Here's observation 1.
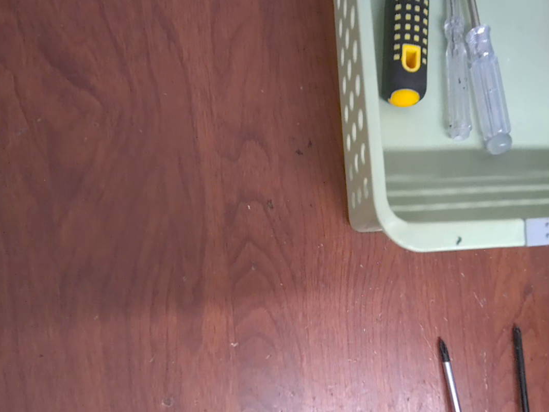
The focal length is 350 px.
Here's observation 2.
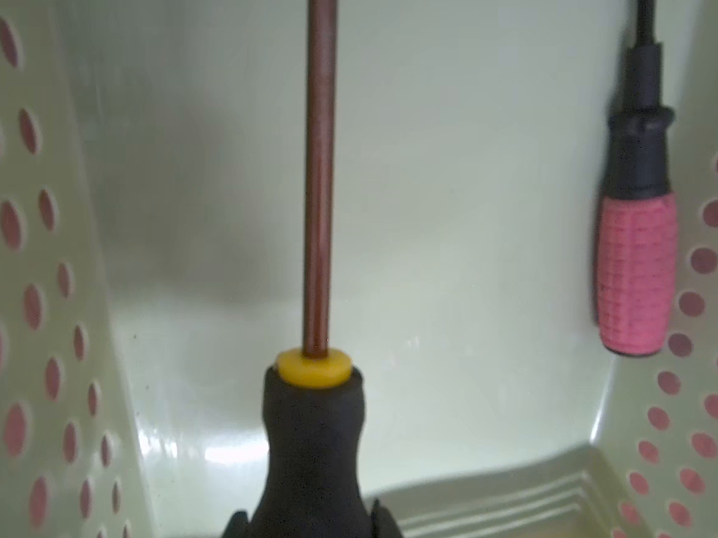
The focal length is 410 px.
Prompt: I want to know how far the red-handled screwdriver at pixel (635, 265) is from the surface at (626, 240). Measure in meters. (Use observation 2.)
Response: Roughly 0.008 metres

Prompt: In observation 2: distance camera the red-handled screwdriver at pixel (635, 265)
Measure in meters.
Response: Roughly 0.148 metres

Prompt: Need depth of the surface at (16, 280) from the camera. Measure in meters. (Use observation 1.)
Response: Roughly 0.208 metres

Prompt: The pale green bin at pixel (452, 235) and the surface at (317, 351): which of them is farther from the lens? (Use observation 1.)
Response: The surface at (317, 351)

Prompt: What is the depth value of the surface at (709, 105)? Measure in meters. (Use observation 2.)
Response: Roughly 0.145 metres

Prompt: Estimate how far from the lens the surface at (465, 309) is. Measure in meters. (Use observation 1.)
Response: Roughly 0.201 metres

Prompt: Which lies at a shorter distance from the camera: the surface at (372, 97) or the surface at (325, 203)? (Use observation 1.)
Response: The surface at (372, 97)

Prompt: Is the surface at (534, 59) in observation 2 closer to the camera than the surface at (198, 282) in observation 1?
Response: Yep

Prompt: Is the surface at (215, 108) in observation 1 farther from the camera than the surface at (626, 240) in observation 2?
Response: Yep

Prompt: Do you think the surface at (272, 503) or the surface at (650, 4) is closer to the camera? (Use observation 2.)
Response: The surface at (272, 503)

